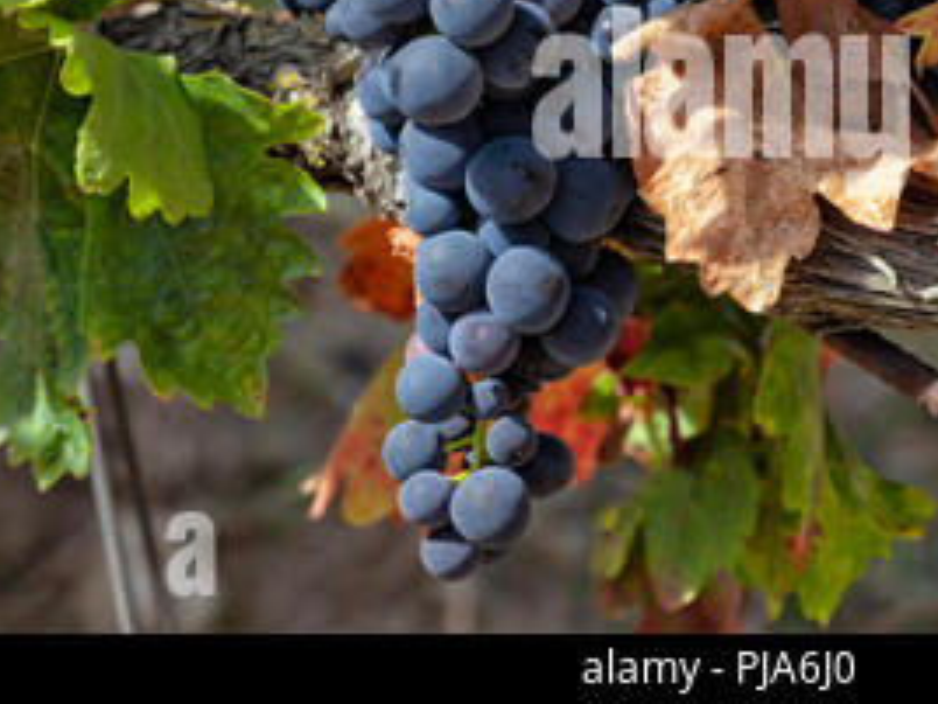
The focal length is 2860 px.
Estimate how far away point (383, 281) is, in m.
0.66
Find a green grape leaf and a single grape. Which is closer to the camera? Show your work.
Green grape leaf: pixel (211, 257), depth ≈ 52.8 cm
Single grape: pixel (435, 82), depth ≈ 45.4 cm
Comparison: 45.4 < 52.8
Closer: single grape
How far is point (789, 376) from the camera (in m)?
0.58
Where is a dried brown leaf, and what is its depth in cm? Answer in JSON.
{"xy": [789, 183], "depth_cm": 46.8}
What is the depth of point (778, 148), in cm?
47.0
